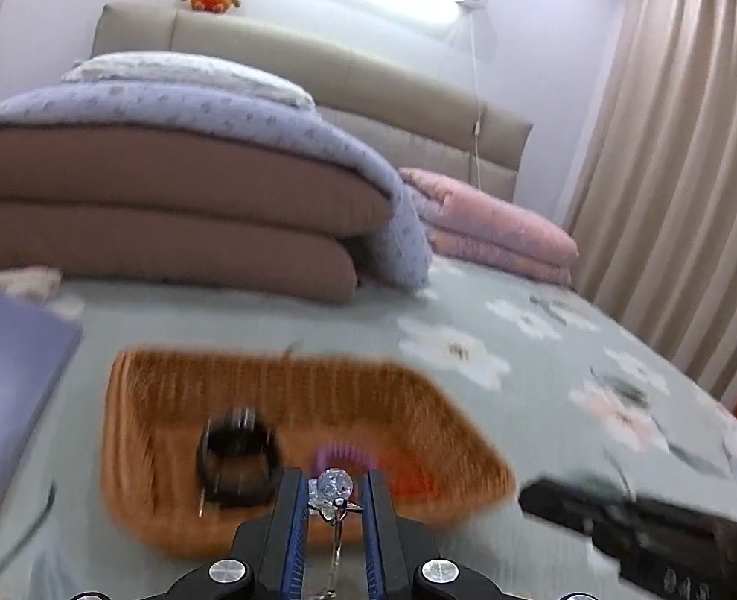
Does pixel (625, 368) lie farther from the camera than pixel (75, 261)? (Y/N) Y
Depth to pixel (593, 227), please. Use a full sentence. The camera is separated from pixel (593, 227) by 217.6 centimeters.
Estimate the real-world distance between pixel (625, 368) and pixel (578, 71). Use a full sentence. Between pixel (625, 368) and pixel (578, 71), the distance is 192.9 centimeters.
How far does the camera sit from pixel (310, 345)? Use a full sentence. Pixel (310, 345) sits 57.2 centimeters from the camera.
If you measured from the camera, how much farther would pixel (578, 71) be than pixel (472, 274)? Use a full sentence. Compared with pixel (472, 274), pixel (578, 71) is farther from the lens by 86.0 centimeters.
